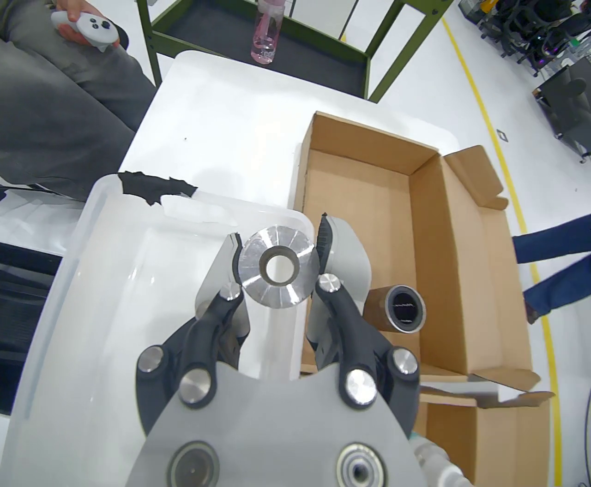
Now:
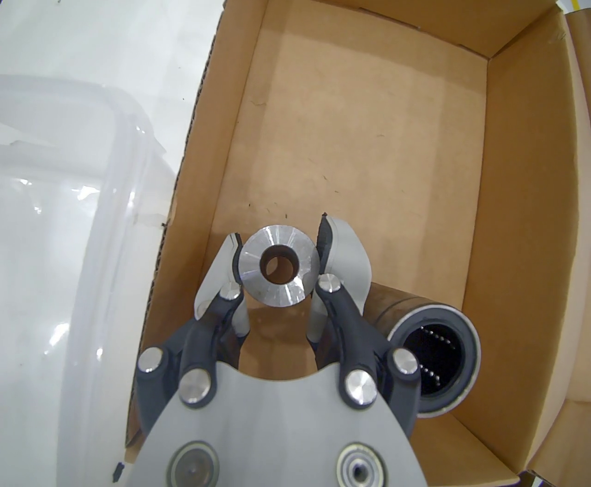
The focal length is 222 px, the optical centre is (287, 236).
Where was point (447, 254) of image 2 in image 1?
[404, 275]
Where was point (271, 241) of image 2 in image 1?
moved
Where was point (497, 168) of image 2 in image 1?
[420, 230]
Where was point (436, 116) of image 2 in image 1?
[387, 206]
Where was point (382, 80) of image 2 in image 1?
[360, 190]
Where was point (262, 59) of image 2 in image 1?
[302, 182]
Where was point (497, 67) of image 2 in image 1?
[413, 179]
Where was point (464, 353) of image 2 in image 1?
[418, 308]
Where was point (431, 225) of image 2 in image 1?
[394, 260]
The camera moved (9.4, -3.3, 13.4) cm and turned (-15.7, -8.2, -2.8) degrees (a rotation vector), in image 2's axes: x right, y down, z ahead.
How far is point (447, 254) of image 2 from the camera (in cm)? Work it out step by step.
Match in image 1: (404, 275)
Lens distortion: too large to triangulate
Depth by eye ≈ 16.9 cm
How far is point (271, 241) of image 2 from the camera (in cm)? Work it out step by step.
Match in image 1: it moved, so can't triangulate
Depth by eye ≈ 11.2 cm
